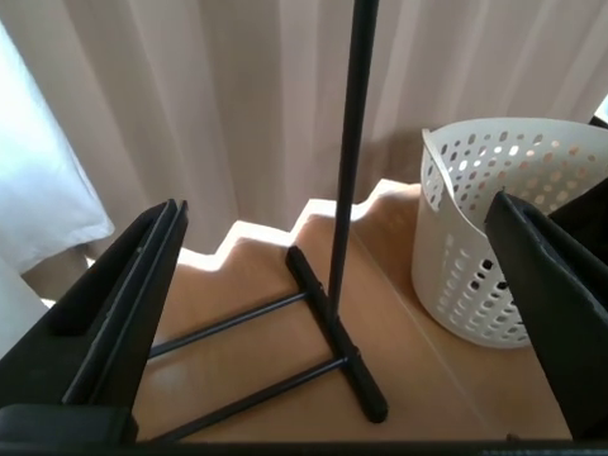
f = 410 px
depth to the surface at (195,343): 845 mm
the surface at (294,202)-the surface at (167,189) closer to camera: the surface at (167,189)
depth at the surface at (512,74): 980 mm
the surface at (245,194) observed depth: 926 mm
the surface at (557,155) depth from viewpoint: 847 mm
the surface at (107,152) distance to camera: 695 mm
